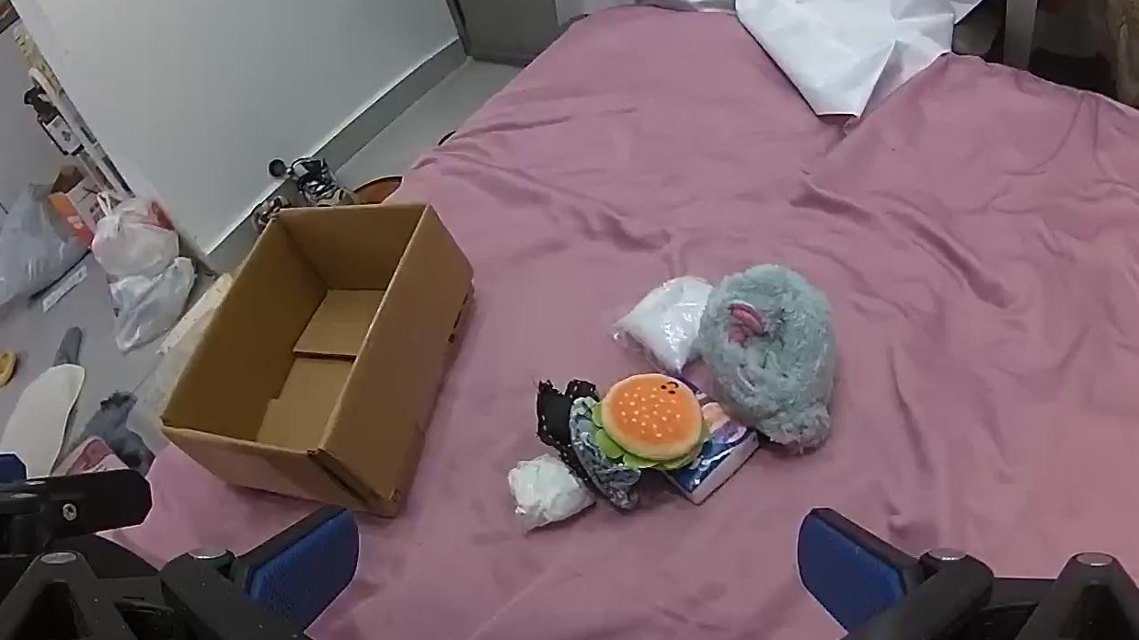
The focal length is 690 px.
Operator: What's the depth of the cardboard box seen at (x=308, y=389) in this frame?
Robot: 50.4 centimeters
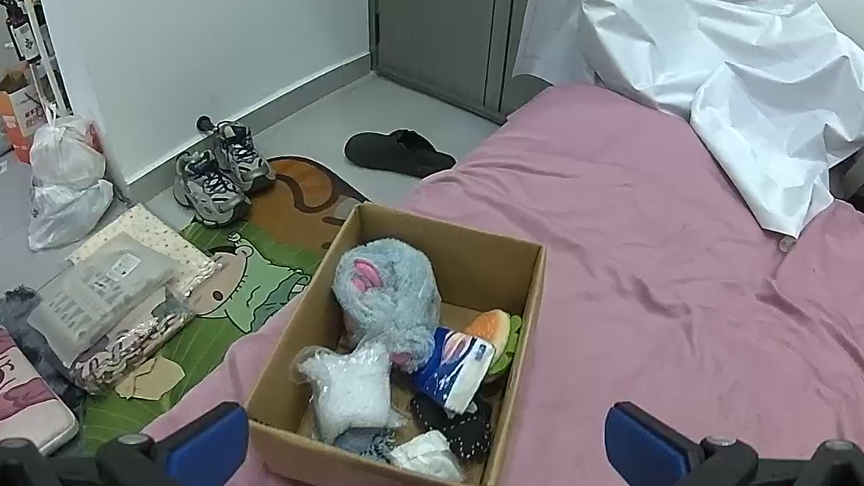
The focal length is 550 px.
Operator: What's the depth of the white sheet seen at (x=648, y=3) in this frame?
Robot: 71.4 centimeters
